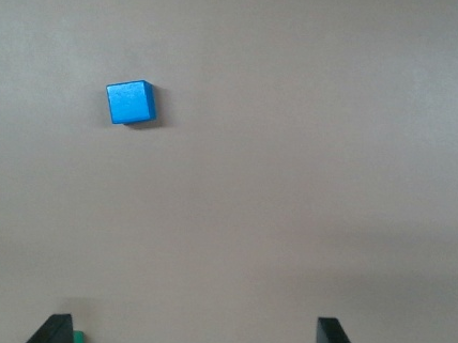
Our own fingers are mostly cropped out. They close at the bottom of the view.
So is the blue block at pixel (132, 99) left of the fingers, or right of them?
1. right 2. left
2
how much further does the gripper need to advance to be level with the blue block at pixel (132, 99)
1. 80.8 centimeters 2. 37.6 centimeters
2
